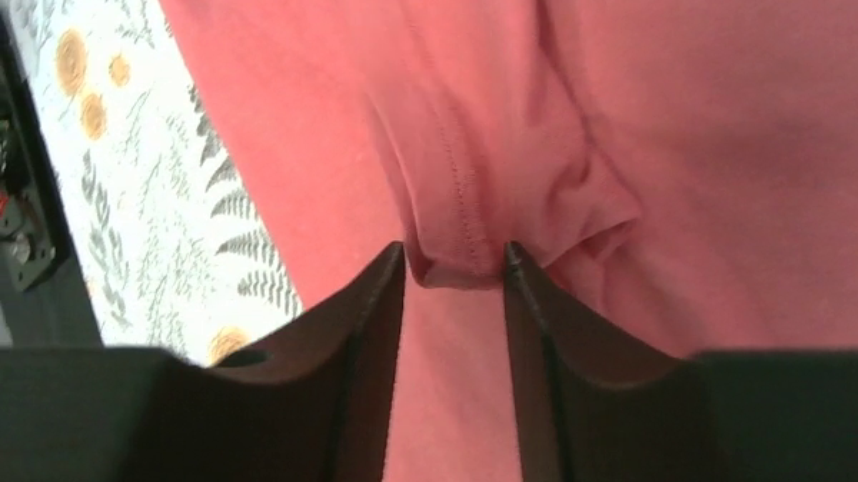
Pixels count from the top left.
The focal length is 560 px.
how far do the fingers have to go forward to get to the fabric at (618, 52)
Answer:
2.0in
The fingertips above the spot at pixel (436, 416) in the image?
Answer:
yes
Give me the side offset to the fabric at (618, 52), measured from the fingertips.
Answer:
1.9in right
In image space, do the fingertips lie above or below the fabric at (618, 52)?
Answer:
below
